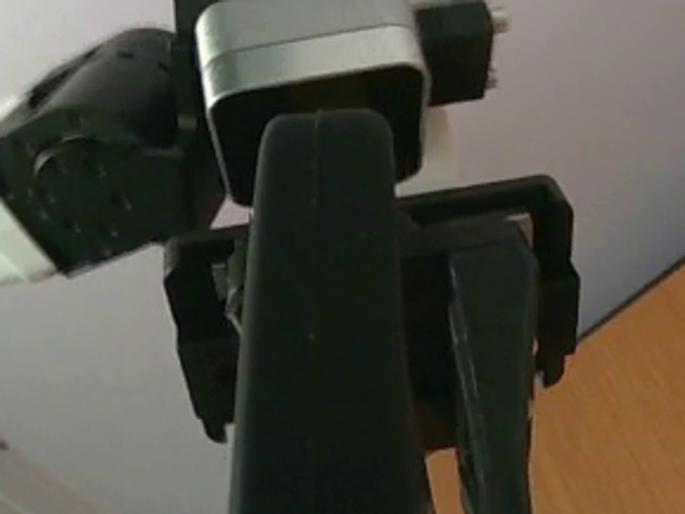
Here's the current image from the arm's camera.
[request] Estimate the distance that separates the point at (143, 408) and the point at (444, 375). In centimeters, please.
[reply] The vector from the point at (143, 408) to the point at (444, 375) has a length of 66 centimeters.
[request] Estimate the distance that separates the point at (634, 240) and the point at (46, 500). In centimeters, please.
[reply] The vector from the point at (634, 240) to the point at (46, 500) has a length of 51 centimeters.
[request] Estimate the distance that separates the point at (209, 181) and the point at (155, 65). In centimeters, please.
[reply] The vector from the point at (209, 181) to the point at (155, 65) has a length of 5 centimeters.
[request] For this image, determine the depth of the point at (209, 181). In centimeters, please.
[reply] The z-distance from the camera to the point at (209, 181) is 30 centimeters.
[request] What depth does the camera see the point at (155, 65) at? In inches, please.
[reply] The point at (155, 65) has a depth from the camera of 12 inches.
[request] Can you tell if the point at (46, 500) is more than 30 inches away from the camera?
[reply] No
